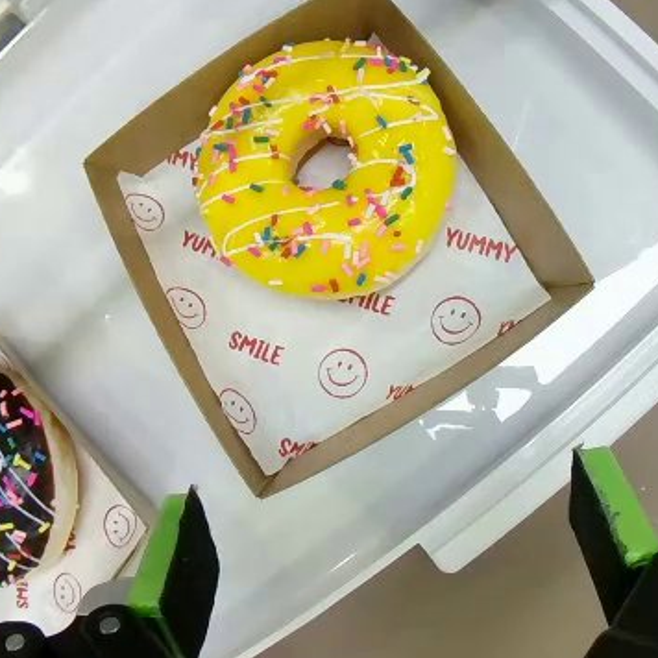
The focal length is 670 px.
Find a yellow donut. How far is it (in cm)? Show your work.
Position in the image: (329, 243)
Endpoints: (307, 295), (346, 41)
Size in pixels = sqrt((346 - 307)^2 + (295 - 41)^2) = 257 px
Real size: about 9.0 cm
Distance from the camera = focal length * real size / size in pixels = 670 * 9.0 / 257 = 23.5 cm
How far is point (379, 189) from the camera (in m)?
0.216
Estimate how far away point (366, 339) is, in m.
0.241
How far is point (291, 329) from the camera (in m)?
0.246
